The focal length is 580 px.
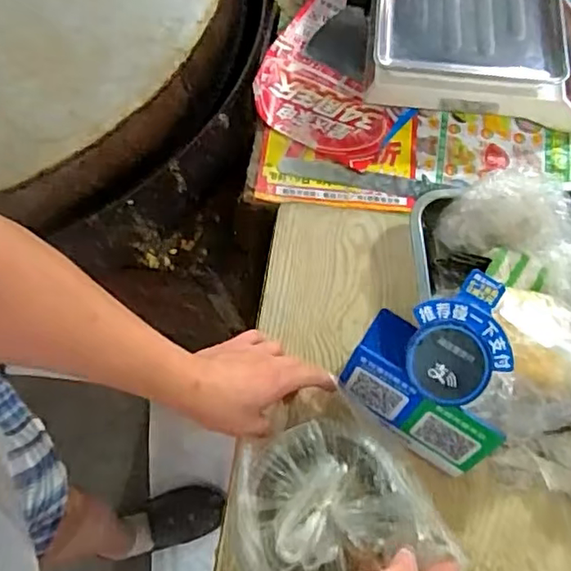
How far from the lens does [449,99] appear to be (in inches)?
28.73

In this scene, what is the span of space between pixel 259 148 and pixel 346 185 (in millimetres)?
128

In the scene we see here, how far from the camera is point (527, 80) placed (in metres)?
0.689

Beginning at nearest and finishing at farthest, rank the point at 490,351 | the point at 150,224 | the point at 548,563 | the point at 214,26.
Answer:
1. the point at 490,351
2. the point at 548,563
3. the point at 214,26
4. the point at 150,224

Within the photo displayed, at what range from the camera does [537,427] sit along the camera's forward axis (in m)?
0.595

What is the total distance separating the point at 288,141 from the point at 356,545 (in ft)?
1.604

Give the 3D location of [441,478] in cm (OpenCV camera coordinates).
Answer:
(17.0, 20.4, 64.5)

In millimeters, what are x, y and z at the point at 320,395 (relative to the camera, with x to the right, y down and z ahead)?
(41, 119, 671)

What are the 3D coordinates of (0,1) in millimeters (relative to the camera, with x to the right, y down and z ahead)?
(-306, -309, 633)

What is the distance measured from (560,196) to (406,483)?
0.340 meters

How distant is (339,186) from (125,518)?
918 millimetres

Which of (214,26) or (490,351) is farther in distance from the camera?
(214,26)

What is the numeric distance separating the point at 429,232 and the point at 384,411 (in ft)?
0.747

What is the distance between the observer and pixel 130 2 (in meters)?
0.669

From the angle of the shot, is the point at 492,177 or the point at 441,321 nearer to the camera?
the point at 441,321

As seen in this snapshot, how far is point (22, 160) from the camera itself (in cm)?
63.4

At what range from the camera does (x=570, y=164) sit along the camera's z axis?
759mm

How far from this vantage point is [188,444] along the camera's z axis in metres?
1.519

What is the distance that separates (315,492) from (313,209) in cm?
33.6

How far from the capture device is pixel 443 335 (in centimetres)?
53.9

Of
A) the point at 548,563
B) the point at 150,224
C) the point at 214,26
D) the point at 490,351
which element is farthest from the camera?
the point at 150,224

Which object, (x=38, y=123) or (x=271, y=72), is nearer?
(x=38, y=123)

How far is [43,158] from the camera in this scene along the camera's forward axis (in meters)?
0.633
